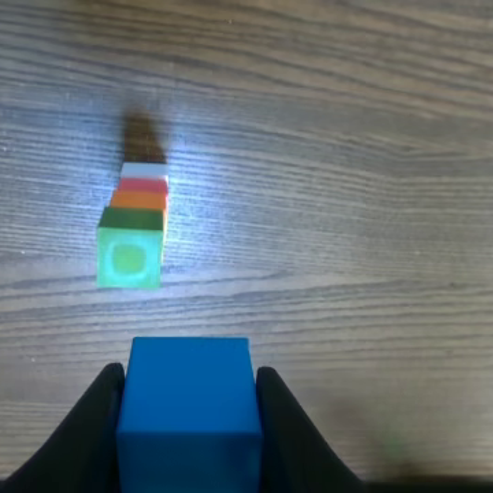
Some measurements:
Let's figure out how wide the green cube at (130, 226) is.
25 mm.
